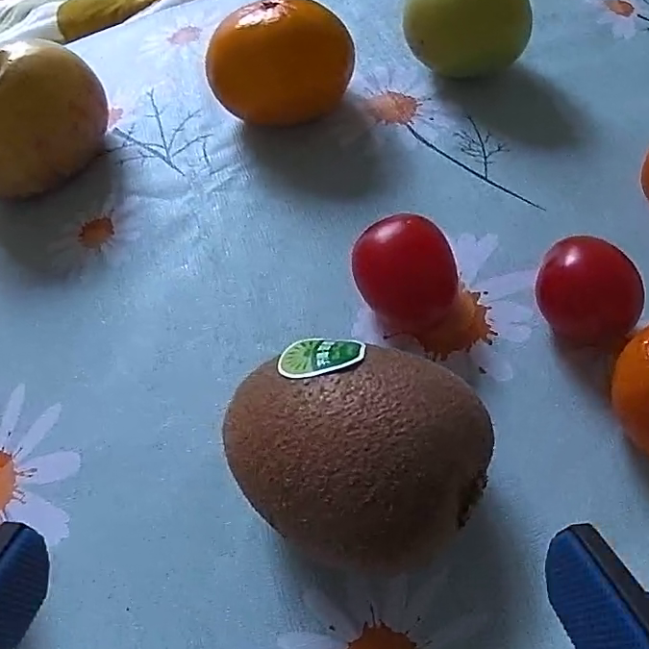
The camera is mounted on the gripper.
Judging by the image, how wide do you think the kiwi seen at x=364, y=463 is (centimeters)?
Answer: Best guess: 6.1 centimeters.
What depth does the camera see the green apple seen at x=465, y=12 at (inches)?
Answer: About 7.7 inches from the camera.
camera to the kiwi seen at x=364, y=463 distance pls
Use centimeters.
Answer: Close to 11.6 centimeters.
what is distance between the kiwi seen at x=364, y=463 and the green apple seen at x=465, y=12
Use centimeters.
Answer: 18.4 centimeters
